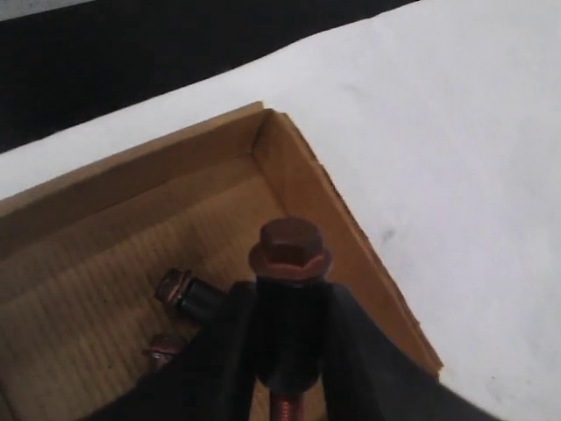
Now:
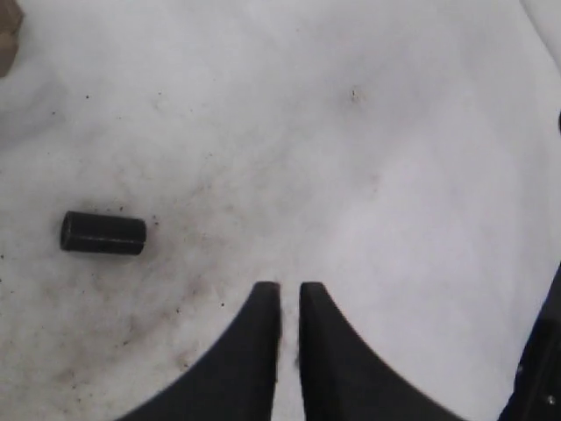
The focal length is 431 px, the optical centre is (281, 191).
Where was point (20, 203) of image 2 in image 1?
out of view
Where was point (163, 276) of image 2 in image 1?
out of view
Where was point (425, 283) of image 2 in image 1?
out of view
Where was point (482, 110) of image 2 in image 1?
out of view
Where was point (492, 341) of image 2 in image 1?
out of view
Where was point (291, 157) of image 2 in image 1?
out of view
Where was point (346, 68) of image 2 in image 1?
out of view
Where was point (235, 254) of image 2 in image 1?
out of view
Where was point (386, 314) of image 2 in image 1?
out of view
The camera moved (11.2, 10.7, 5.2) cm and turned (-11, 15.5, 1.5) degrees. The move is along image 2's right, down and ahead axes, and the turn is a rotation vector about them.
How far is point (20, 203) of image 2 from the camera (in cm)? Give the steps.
In image 1: out of view, so can't triangulate
Depth by eye ≈ 19.2 cm
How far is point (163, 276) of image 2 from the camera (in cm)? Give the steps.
In image 1: out of view, so can't triangulate
Depth by eye ≈ 22.3 cm
